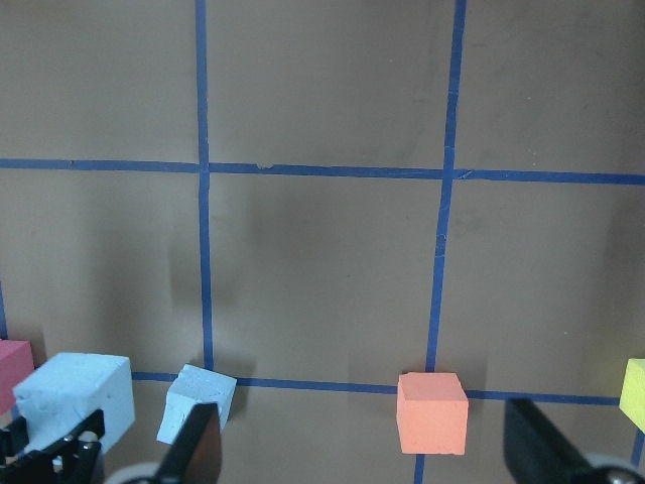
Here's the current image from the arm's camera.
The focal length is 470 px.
Query: Checking: how far is the orange cube @ (433, 410) from my camera right now? Roughly is fine.
Result: 18 in
Query: Find the depth of point (381, 428). Roughly is fine.
Result: 21 in
Query: Depth ordering question: point (513, 52) in front of point (199, 422) relative to the camera? Answer yes or no.
Result: No
Query: Calculate the distance from the orange cube @ (433, 410) to point (280, 464). Roughly is fine.
Result: 8 in
Query: Give the 3D distance separating point (187, 303) and point (381, 428). Roughly is fine.
Result: 10 in
